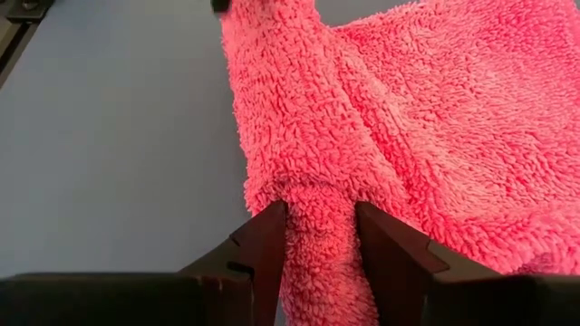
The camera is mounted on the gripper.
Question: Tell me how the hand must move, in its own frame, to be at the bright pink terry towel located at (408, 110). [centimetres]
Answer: 4.3 centimetres right, 3.2 centimetres up, 3.8 centimetres forward

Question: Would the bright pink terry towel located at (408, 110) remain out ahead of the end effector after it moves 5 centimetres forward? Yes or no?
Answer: No

